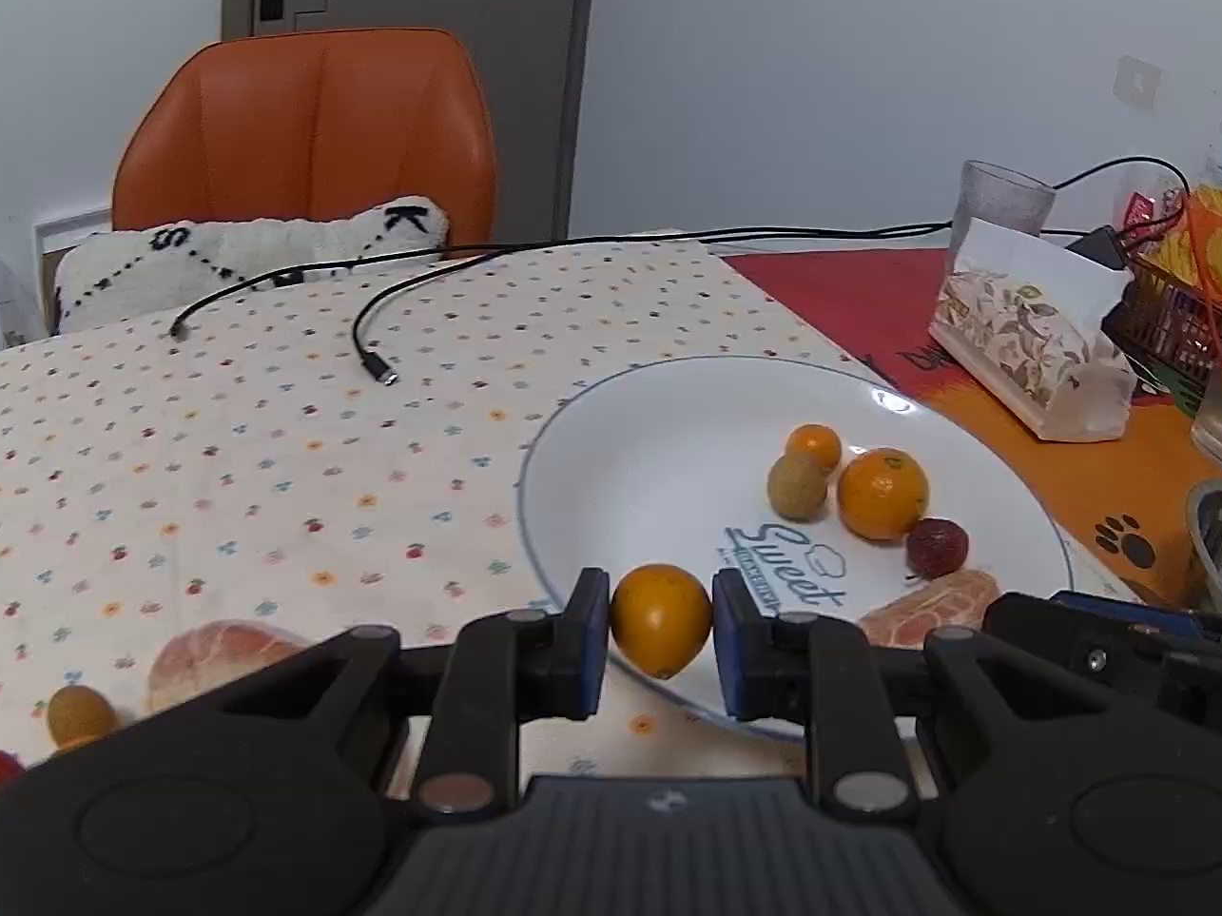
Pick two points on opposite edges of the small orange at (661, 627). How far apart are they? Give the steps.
True size ~ 2.5 cm
Endpoints: (661, 564), (661, 679)
Apparent size = 679 - 564 = 115 px
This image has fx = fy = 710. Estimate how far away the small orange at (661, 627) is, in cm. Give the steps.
Depth = focal length * true size / apparent size = 710 * 2.5 / 115 = 15.4 cm
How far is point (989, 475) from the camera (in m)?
0.287
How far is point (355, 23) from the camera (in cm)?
128.4
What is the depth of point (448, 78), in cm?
70.2
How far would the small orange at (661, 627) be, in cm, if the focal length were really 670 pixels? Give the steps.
Depth = focal length * true size / apparent size = 670 * 2.5 / 115 = 14.6 cm
